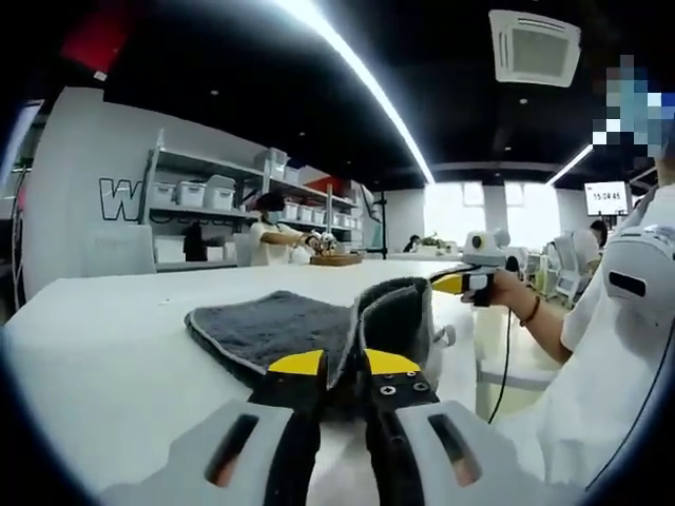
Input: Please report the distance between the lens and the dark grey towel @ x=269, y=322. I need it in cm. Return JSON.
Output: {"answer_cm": 30.6}
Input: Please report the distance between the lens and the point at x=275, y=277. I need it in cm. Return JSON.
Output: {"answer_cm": 88.0}
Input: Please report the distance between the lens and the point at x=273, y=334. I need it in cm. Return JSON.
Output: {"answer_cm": 26.3}
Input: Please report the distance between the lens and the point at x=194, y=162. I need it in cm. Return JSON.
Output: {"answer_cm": 189.2}
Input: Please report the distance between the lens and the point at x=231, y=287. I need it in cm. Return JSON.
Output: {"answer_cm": 64.9}
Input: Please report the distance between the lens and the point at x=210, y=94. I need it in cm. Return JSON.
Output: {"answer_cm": 178.1}
